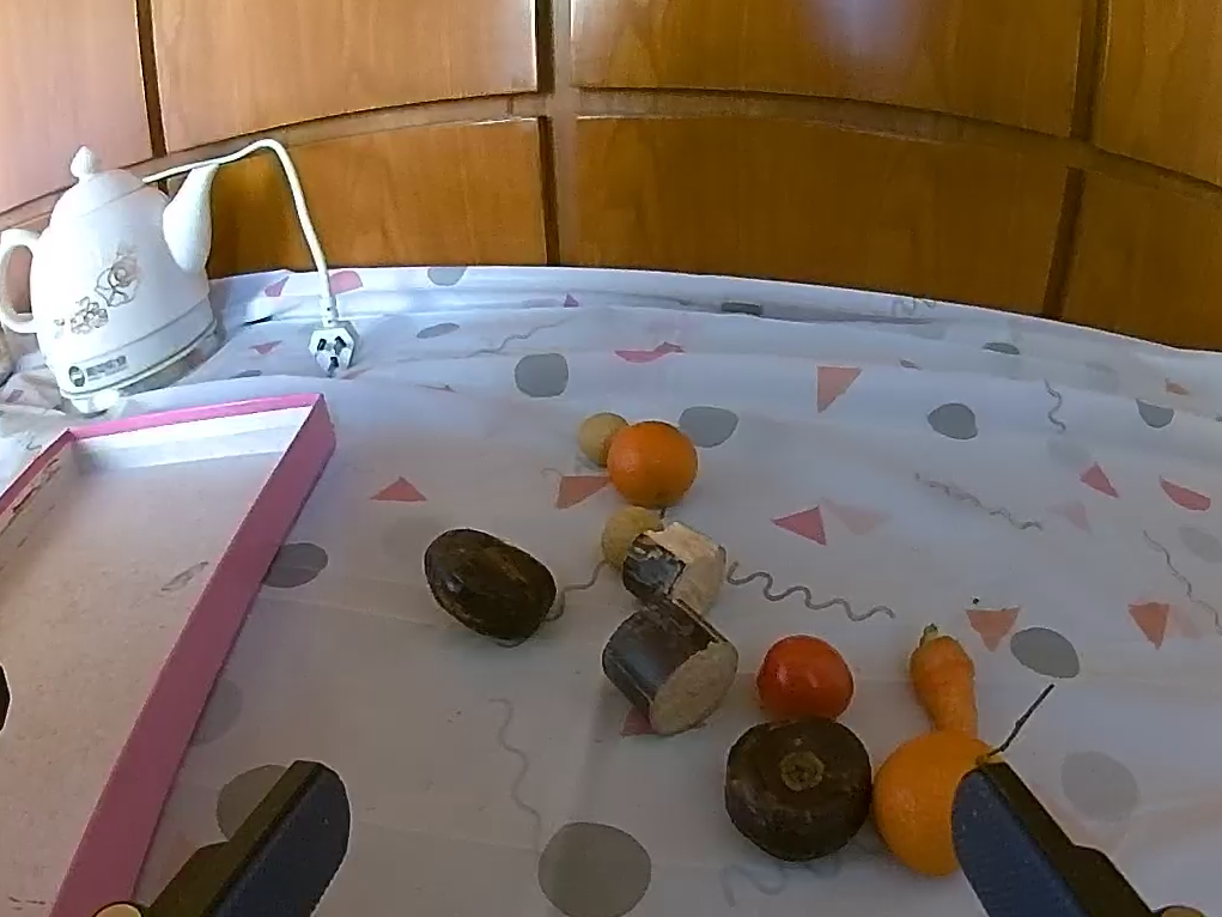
Q: Were this image turned on its side counterclockwise, would the dark oval fruit at column 486, row 587 be shown below or above the red tomato at column 806, row 676?
(A) below (B) above
A: (A)
Q: In the picture, if the dark oval fruit at column 486, row 587 slid a little to the left, would the sideways gap between the dark oval fruit at column 486, row 587 and the dark round fruit at column 797, row 787 widen?
(A) yes (B) no
A: (A)
Q: If the image were rotated a full 360 degrees, which side would the red tomato at column 806, row 676 be on, right or left?
(A) left (B) right
A: (B)
